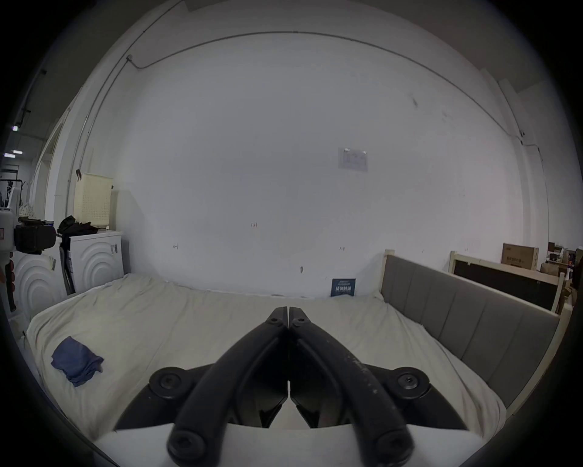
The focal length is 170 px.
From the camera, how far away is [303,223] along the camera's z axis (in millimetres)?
1147

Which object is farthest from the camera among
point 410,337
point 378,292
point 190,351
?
point 378,292

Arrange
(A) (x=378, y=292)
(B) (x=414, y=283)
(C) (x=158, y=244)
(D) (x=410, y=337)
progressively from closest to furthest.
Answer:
1. (D) (x=410, y=337)
2. (B) (x=414, y=283)
3. (A) (x=378, y=292)
4. (C) (x=158, y=244)

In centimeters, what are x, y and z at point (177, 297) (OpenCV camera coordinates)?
(-69.1, 38.1, 84.8)

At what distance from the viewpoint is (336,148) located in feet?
3.668

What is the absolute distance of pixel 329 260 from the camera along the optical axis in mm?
1163

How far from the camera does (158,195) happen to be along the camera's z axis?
1121 millimetres

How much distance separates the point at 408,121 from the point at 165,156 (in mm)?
2145

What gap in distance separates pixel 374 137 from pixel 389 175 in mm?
323

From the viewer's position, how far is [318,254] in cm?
116.0

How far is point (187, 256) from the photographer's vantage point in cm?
115.0

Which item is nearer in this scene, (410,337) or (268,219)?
(410,337)

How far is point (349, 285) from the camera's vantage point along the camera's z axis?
1.172m

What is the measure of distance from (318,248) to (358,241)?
0.289m

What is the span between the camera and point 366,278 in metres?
1.171

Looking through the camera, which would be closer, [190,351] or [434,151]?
[190,351]

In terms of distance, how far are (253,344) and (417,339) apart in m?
0.801

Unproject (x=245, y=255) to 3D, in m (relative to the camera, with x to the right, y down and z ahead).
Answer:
(-0.316, 0.150, 1.153)

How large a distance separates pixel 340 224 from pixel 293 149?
62.1 centimetres

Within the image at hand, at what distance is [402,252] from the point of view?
3.821 feet

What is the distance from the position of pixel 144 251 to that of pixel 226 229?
2.820ft

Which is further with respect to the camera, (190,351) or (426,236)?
(426,236)

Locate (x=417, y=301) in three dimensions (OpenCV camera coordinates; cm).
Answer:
(62.0, 33.4, 66.3)
